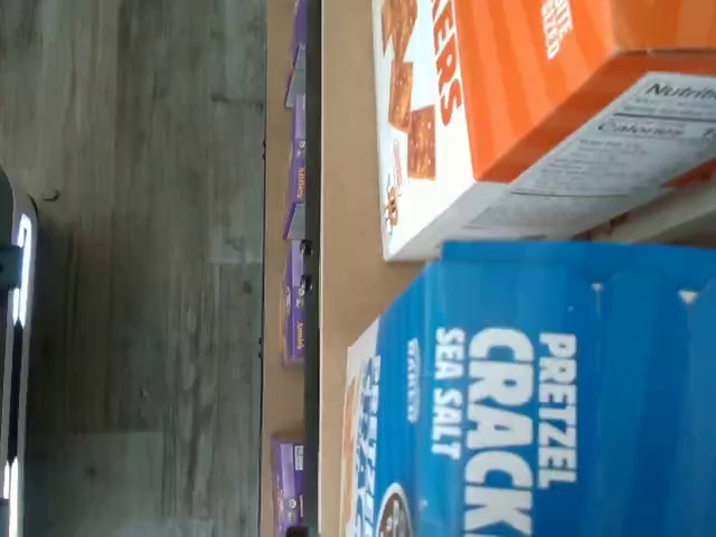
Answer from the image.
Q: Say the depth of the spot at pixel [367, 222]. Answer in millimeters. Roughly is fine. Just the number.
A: 337
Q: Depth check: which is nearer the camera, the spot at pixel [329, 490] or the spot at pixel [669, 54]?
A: spot at pixel [669, 54]
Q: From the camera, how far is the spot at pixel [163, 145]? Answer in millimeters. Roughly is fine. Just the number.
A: 1057
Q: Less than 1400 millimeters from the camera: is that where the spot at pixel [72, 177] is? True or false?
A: True.
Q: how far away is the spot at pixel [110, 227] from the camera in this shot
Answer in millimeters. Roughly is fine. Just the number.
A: 1017
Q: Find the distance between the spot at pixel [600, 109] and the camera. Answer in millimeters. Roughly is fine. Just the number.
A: 157
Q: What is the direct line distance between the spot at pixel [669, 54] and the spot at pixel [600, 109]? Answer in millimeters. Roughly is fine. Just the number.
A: 25
